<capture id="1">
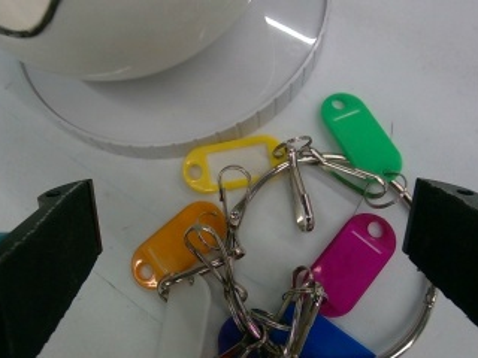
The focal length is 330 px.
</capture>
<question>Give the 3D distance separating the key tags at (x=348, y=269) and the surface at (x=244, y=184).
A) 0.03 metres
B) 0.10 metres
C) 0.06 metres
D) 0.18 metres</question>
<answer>C)</answer>
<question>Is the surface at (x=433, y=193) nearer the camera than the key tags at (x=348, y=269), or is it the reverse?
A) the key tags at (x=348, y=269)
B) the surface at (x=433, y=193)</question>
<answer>B)</answer>
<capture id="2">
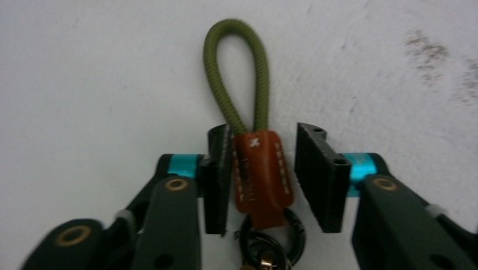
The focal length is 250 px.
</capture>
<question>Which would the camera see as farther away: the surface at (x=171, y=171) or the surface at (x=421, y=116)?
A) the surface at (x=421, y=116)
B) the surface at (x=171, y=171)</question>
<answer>A)</answer>
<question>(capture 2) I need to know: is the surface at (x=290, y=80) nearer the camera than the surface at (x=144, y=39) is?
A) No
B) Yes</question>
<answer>B)</answer>
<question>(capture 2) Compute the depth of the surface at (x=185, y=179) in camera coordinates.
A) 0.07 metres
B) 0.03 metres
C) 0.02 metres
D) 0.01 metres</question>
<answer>A)</answer>
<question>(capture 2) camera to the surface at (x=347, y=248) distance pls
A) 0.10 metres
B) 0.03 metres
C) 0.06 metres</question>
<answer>A)</answer>
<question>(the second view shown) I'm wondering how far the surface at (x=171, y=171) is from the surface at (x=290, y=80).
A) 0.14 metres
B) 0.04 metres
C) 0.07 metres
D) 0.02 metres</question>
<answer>C)</answer>
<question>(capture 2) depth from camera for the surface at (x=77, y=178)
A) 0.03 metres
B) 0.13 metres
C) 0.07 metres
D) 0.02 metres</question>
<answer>B)</answer>
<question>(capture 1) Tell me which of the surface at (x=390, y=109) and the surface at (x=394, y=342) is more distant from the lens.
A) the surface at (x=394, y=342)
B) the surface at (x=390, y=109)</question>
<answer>B)</answer>
